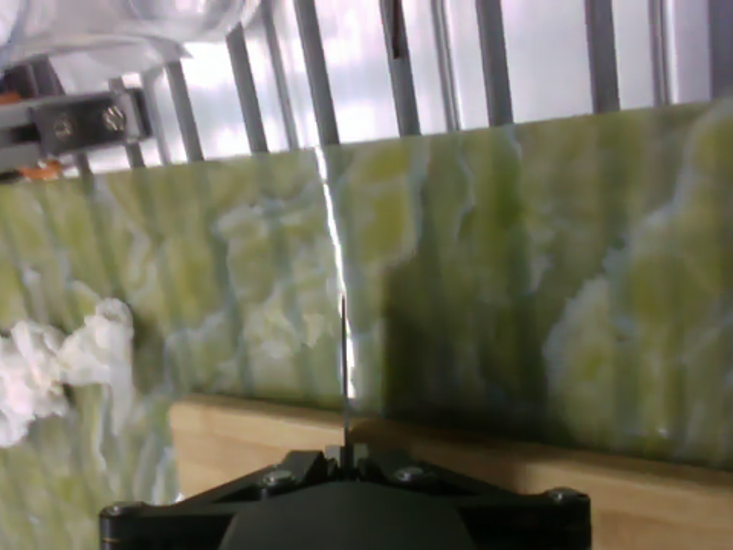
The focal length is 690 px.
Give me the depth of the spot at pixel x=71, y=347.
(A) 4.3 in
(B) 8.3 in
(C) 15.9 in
(C)

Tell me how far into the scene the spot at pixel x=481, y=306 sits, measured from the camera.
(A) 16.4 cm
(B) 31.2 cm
(B)

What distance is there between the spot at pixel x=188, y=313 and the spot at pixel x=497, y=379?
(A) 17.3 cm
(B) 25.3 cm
(A)

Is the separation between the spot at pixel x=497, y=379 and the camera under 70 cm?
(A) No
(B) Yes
(B)

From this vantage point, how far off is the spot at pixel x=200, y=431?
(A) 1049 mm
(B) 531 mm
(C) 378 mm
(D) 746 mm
(C)

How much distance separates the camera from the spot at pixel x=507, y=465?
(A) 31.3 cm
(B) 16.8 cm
(A)

